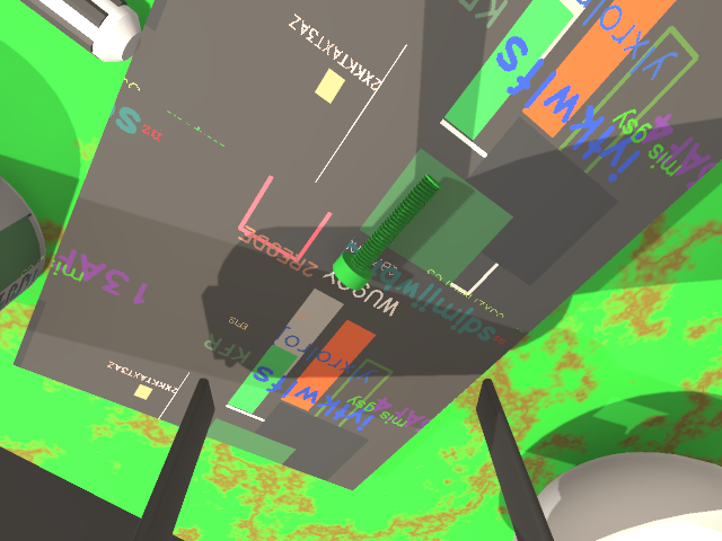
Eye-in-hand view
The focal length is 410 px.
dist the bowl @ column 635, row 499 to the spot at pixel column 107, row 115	22.0 centimetres
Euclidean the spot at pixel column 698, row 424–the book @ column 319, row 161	21.4 centimetres
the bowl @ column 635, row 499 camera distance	15.5 centimetres
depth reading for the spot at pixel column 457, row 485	21.0 centimetres
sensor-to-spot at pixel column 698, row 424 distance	19.4 centimetres
